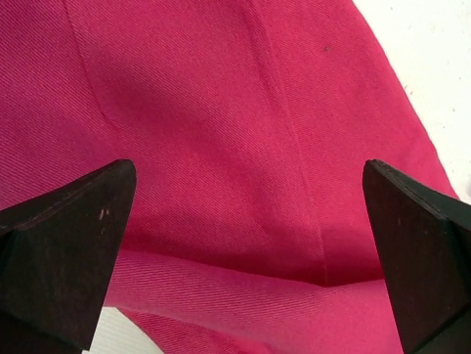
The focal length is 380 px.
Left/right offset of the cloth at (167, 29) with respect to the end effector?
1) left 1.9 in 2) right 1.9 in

1

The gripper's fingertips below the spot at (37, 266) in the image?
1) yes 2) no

2

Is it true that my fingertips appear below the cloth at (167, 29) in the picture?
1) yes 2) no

1

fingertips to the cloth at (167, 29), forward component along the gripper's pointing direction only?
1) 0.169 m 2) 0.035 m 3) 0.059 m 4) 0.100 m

4

